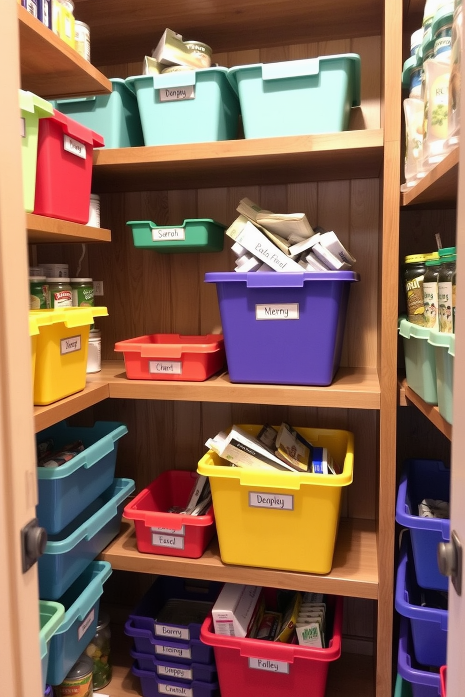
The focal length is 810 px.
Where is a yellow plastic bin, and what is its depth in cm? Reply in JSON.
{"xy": [280, 508], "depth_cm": 180.4}
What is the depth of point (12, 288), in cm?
113.2
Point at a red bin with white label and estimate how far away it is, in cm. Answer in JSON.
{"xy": [65, 168], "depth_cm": 173.7}
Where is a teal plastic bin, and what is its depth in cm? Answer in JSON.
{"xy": [297, 95], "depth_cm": 183.1}
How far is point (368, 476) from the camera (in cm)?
217.9
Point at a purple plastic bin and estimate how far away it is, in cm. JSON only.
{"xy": [277, 335], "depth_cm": 185.2}
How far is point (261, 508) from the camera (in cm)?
181.7
